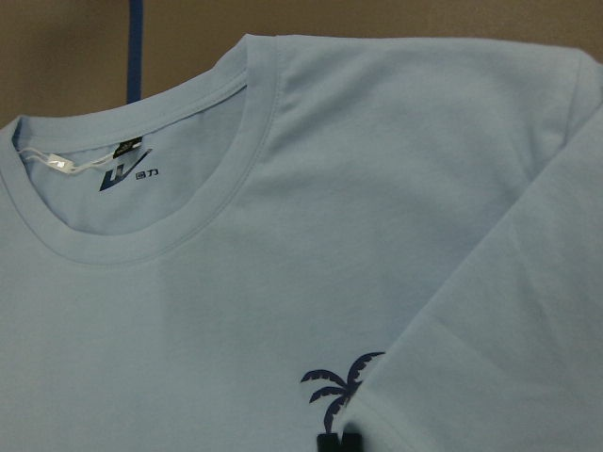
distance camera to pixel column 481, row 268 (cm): 19
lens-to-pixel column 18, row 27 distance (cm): 30
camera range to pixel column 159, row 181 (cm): 24
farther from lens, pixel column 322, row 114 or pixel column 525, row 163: pixel column 322, row 114
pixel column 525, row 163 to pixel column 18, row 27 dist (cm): 34
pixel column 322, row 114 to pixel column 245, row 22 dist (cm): 8
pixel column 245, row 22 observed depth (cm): 25
